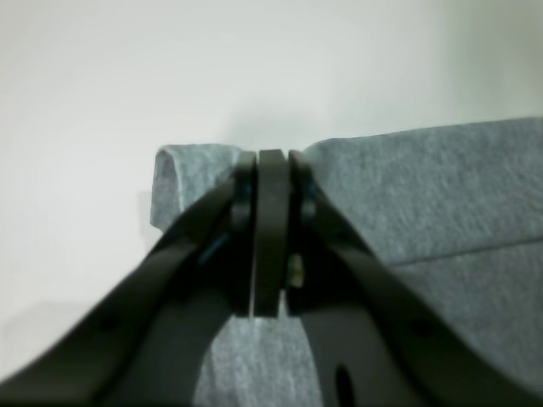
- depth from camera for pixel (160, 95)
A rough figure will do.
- About 21cm.
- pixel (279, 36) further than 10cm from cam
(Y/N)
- Y
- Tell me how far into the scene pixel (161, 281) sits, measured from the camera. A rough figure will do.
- The camera is 7cm from pixel (161, 281).
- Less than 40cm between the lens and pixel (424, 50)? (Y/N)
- Y
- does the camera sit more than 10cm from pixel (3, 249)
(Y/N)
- Y
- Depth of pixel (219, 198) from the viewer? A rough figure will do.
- Around 10cm.
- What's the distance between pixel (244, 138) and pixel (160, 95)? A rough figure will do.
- I get 5cm.
